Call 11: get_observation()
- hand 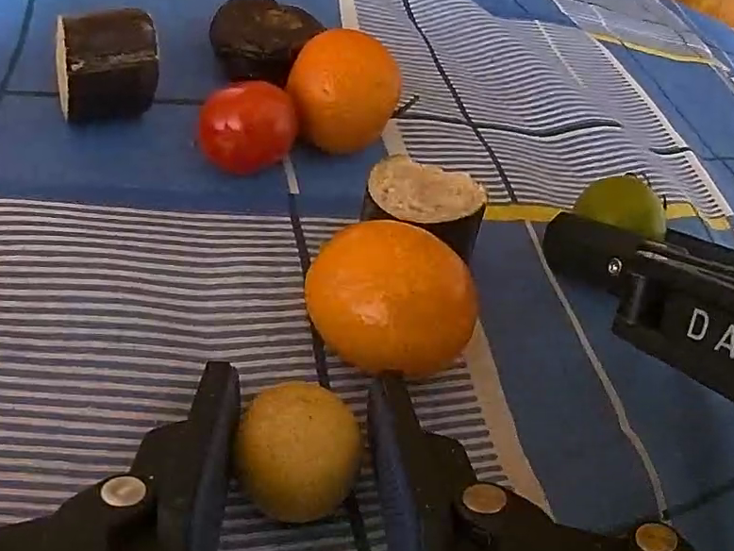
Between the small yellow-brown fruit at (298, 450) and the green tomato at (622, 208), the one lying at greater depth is the green tomato.
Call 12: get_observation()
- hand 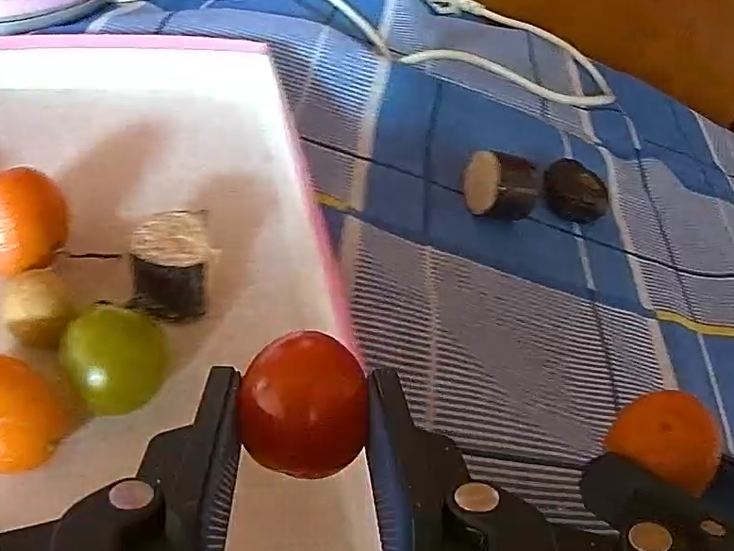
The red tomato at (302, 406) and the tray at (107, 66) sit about 233 millimetres from each other.
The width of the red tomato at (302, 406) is 25 millimetres.
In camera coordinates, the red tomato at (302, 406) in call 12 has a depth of 104 millimetres.
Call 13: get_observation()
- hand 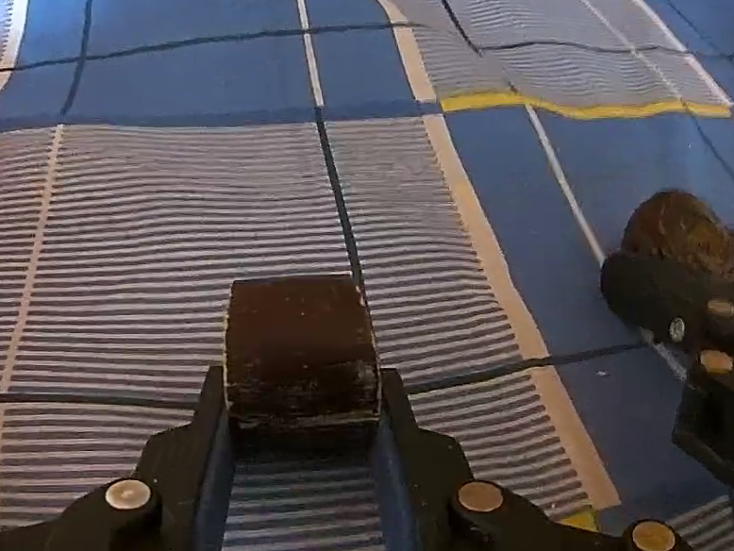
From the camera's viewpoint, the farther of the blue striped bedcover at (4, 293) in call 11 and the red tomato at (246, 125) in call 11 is the red tomato.
